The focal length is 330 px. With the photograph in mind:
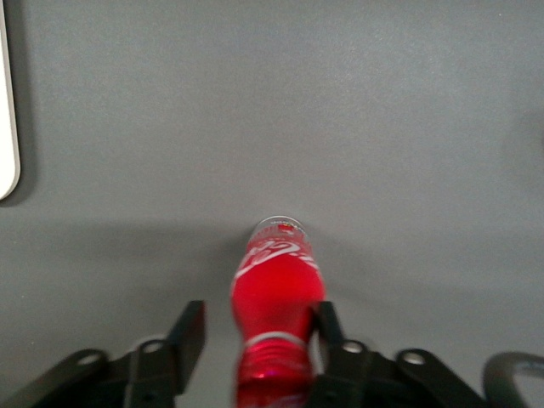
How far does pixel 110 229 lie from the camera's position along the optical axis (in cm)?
28.2

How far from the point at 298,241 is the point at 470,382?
0.807ft

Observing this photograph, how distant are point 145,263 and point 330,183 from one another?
0.574ft

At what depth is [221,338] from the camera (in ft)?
0.973

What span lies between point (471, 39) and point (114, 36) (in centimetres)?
28.8

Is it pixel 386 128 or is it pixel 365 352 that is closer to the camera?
pixel 365 352

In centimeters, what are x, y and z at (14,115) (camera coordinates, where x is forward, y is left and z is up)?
(26.5, 21.4, 7.3)

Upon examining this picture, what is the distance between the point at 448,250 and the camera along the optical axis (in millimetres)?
289

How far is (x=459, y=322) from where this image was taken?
0.982 feet

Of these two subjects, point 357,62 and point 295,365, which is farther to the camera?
point 357,62

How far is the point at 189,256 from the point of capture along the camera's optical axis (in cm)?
28.6

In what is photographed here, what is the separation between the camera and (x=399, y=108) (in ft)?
0.890

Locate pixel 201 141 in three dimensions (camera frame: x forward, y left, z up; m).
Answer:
(0.272, 0.062, 0.052)

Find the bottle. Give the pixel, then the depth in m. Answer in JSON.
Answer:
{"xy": [277, 288], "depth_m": 0.148}

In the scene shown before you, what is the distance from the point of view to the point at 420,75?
0.878ft

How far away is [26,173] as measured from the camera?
273 millimetres

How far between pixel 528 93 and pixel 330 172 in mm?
178

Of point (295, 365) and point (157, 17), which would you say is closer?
point (295, 365)
